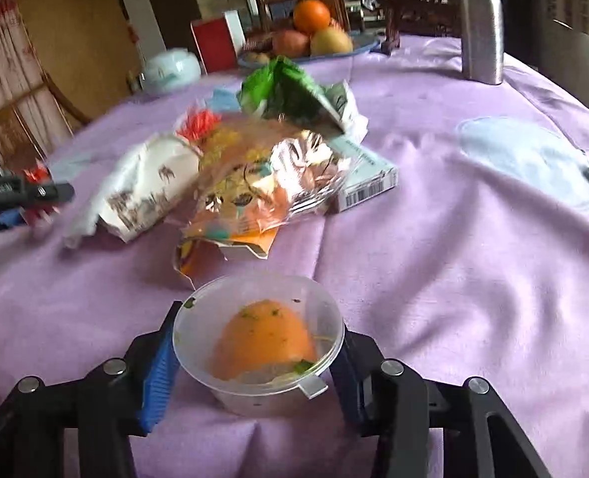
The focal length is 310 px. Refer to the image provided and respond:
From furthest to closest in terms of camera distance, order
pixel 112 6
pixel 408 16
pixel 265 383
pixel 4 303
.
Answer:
pixel 112 6 > pixel 408 16 > pixel 4 303 > pixel 265 383

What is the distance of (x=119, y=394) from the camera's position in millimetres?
63

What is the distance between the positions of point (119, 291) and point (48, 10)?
2.395m

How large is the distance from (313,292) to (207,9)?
280.9cm

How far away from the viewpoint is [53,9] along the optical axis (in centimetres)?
115.1

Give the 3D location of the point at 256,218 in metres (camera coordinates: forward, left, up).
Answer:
(0.134, 0.017, 0.009)

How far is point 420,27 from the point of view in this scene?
483mm

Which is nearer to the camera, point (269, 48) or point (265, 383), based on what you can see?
point (265, 383)

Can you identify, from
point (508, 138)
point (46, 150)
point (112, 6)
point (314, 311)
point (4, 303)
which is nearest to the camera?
point (314, 311)

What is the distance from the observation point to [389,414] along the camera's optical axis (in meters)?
0.064

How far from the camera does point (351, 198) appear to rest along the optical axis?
185 mm

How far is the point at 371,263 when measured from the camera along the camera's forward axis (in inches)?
6.10

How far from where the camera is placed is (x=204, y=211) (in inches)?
5.41

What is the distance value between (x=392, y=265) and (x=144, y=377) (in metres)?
0.123

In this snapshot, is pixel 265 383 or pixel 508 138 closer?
pixel 265 383

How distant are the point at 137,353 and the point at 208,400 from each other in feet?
0.120

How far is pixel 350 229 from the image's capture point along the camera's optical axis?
0.577 feet

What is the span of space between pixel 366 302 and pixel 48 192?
0.246 meters

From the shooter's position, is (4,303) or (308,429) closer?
(308,429)

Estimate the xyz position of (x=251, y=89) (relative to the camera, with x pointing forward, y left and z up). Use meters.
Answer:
(0.215, 0.031, 0.115)

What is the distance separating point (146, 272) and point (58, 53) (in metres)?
2.266

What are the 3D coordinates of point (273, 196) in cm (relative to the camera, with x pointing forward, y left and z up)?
(13.8, 1.0, 1.9)

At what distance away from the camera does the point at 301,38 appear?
0.498 metres
